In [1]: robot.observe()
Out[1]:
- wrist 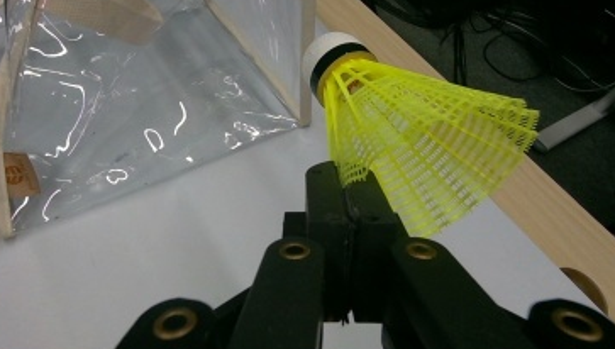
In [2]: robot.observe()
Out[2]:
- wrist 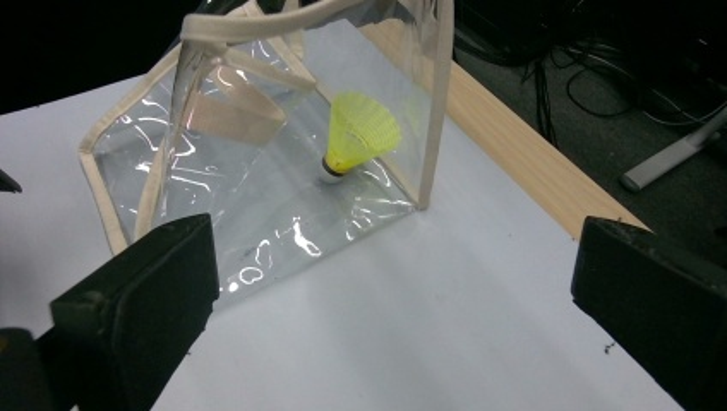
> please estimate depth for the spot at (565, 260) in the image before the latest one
Roughly 0.318 m.
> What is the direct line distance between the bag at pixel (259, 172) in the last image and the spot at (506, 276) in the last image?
Roughly 0.242 m.
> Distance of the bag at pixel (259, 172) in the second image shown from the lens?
Roughly 0.356 m.
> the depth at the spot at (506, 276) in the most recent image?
Roughly 0.314 m.
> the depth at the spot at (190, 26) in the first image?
Roughly 0.394 m.
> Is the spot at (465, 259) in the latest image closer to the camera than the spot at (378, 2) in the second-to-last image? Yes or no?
Yes.
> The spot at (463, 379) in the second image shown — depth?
Roughly 0.268 m.
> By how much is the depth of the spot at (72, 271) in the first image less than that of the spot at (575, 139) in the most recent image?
1.067 m.
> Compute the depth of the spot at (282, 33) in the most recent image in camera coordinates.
Roughly 0.161 m.
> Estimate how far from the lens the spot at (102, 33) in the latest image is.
Roughly 1.031 m.
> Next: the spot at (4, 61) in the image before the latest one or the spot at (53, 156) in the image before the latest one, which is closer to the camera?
The spot at (4, 61) in the image before the latest one.
